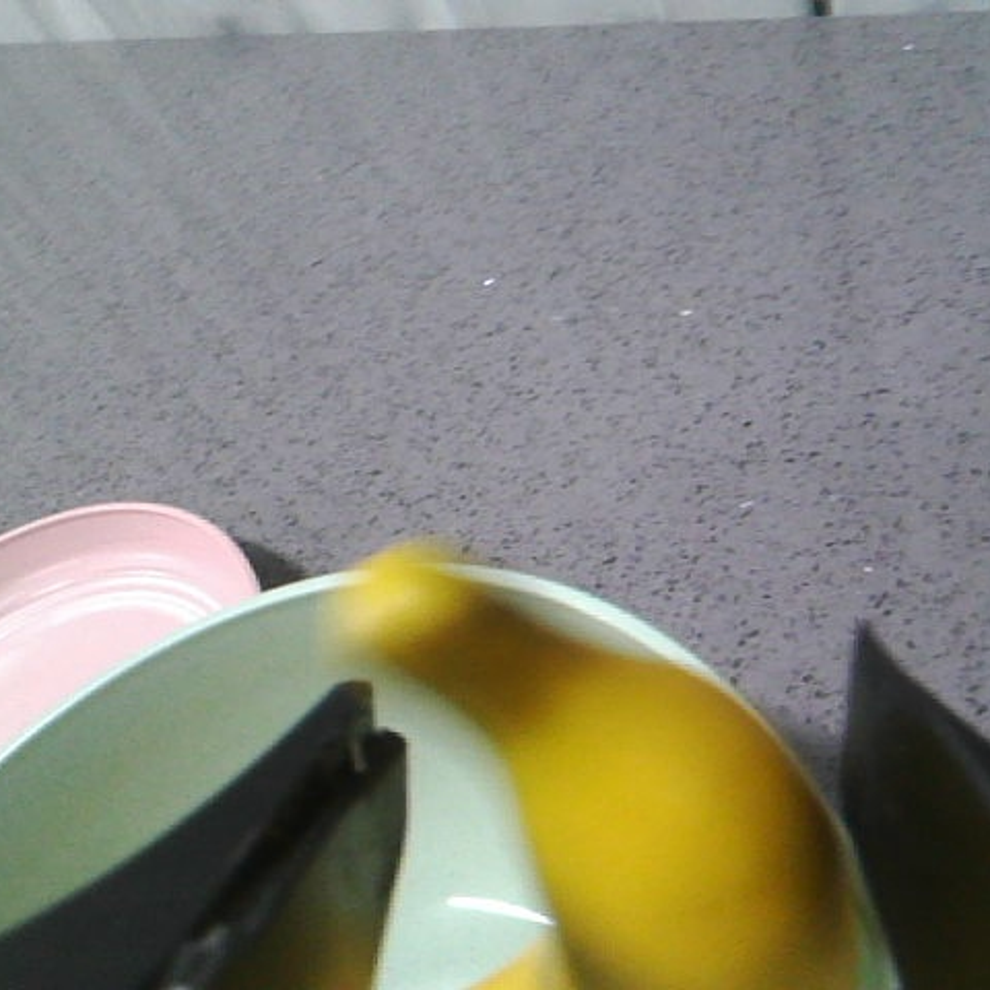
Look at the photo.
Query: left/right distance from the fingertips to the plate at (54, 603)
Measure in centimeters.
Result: left: 19.3 cm
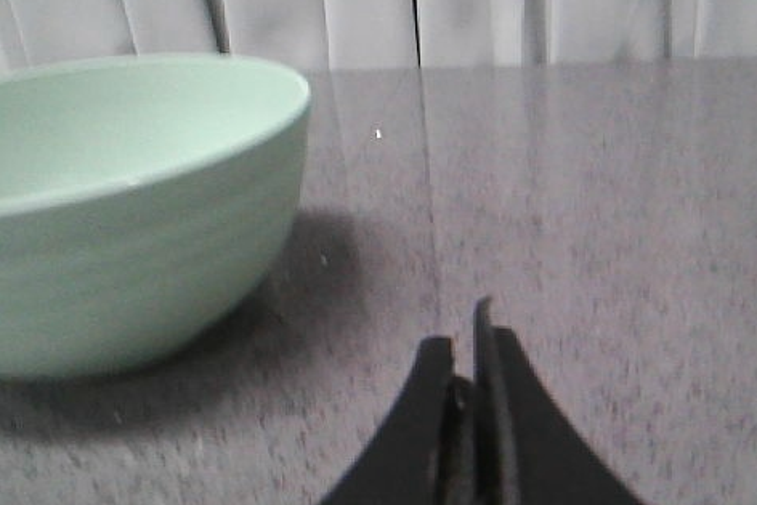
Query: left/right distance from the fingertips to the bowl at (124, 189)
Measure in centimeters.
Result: left: 10.7 cm
